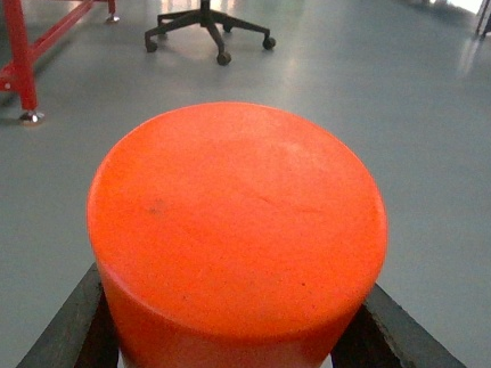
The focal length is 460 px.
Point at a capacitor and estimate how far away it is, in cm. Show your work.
Position in the image: (237, 227)
Edge pixels: (107, 302), (387, 228)
Apparent size = √((387 − 107)² + (302 − 228)²) = 290 px
Real size ≈ 4.3 cm
Depth = focal length × real size / apparent size = 460 × 4.3 / 290 = 6.8 cm
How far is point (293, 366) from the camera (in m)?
0.07
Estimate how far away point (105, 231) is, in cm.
6.6
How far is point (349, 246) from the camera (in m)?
0.07
